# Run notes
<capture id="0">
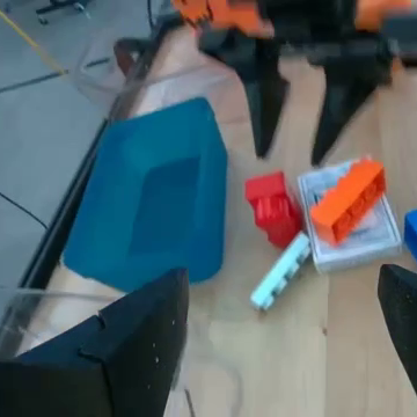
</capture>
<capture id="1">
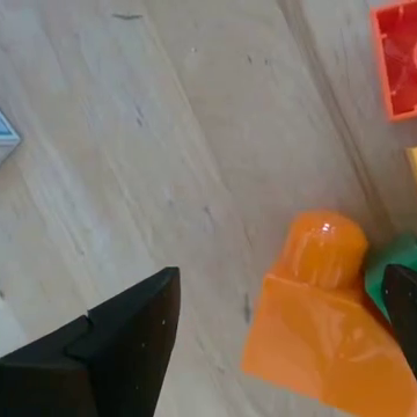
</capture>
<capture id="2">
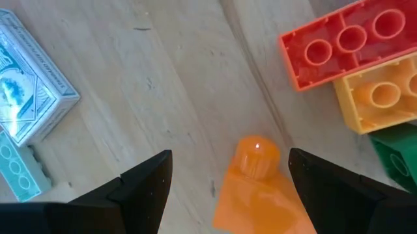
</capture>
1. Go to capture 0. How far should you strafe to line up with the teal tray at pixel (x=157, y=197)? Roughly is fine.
left: 11 cm
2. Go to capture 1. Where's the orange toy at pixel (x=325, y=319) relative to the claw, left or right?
right
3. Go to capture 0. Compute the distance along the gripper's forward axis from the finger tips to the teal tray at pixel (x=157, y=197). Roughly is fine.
30 cm
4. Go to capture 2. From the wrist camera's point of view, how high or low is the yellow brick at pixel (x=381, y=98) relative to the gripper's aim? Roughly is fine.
up: 3 cm
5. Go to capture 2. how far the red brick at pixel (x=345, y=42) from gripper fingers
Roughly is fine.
8 cm
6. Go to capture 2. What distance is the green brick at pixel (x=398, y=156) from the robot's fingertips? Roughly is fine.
9 cm
